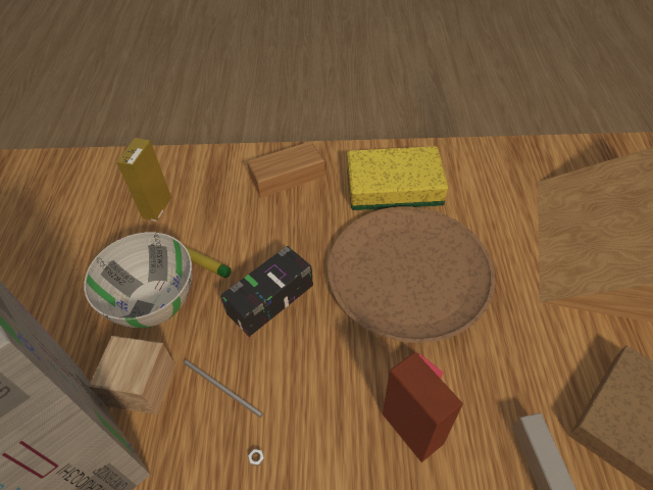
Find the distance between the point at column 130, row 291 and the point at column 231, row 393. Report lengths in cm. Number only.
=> 13.4
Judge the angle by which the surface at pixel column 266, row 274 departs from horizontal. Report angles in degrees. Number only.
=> 0
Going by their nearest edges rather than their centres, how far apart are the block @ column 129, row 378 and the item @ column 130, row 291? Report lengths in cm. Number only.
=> 1.1
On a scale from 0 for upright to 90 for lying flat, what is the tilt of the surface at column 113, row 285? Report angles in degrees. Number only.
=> 29
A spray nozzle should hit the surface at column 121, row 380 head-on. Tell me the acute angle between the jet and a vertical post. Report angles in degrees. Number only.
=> 0
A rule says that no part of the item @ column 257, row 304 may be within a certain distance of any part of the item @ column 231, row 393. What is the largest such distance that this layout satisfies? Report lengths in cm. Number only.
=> 4.3
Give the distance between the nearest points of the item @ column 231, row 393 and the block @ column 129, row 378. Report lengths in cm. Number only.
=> 0.6
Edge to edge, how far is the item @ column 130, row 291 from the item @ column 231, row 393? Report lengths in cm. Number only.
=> 3.5
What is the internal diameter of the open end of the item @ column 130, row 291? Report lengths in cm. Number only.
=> 8.1
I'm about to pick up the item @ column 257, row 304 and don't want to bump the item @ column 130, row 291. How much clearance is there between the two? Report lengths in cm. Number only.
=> 2.5
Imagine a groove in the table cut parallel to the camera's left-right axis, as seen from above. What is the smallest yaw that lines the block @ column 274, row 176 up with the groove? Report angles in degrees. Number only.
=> 24
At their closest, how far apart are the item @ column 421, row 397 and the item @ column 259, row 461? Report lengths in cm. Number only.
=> 9.1
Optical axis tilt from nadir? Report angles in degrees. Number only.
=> 38
